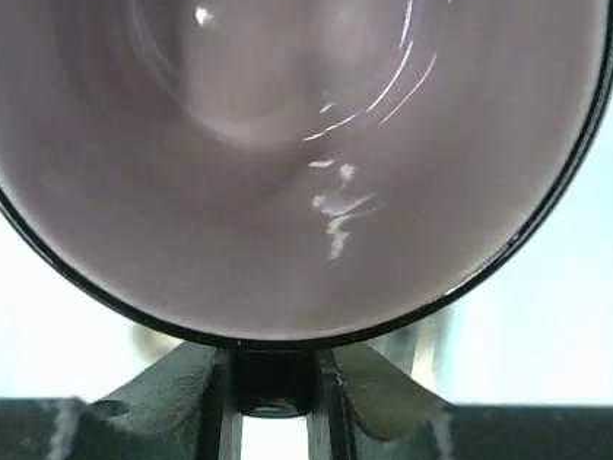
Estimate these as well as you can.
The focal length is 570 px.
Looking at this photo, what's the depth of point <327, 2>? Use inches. From the viewpoint of this photo, point <327, 2> is 5.0 in away.
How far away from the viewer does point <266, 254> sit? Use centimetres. Along the camera's viewing axis, point <266, 254> is 10.7 cm out.
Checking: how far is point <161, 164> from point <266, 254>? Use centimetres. The Euclidean distance from point <161, 164> to point <266, 254> measures 3.0 cm.
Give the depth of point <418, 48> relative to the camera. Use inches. The range from the camera to point <418, 48> is 4.8 in.
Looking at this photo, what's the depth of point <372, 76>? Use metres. Along the camera's viewing axis, point <372, 76> is 0.127 m out.
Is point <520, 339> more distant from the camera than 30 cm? yes
